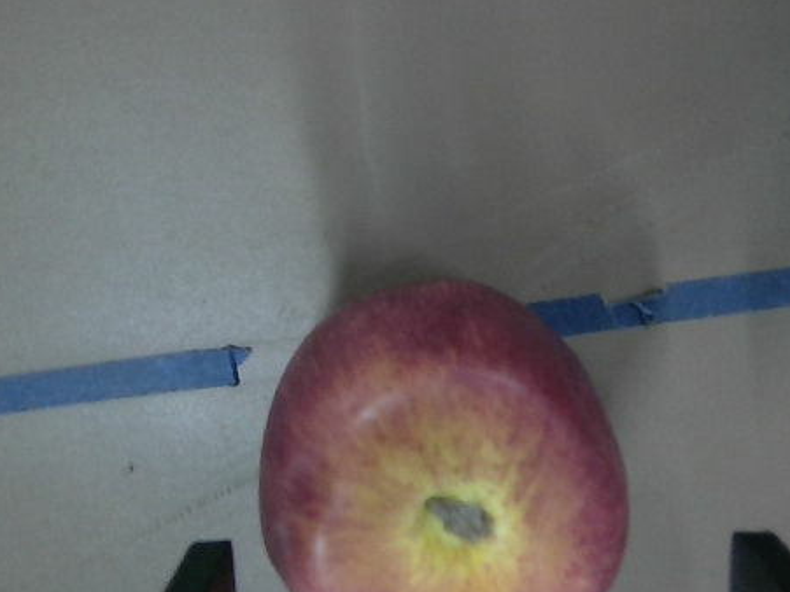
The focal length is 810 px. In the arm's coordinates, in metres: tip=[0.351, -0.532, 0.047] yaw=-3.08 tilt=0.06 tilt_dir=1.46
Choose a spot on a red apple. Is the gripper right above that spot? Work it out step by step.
Red apple: pixel (442, 487)
Where the gripper would land: (476, 554)
Offset right in the picture ~ -0.007 m
Offset up in the picture ~ 0.022 m
Picture right, in the arm's axes = (cos(yaw), sin(yaw)) = (cos(-3.08), sin(-3.08)) = (-0.998, -0.062)
Picture up, in the arm's axes = (-sin(yaw), cos(yaw)) = (0.062, -0.998)
Move = offset right * picture right + offset up * picture up = -0.007 * (-0.998, -0.062) + 0.022 * (0.062, -0.998) = (0.008, -0.022) m
New position = tip + move = (0.351, -0.532) + (0.008, -0.022) = (0.359, -0.554) m
Distance to move = sqrt(0.008**2 + (-0.022)**2) = 0.023 m
Lined up (within 0.02 m)? 0.023 >= 0.02, so no
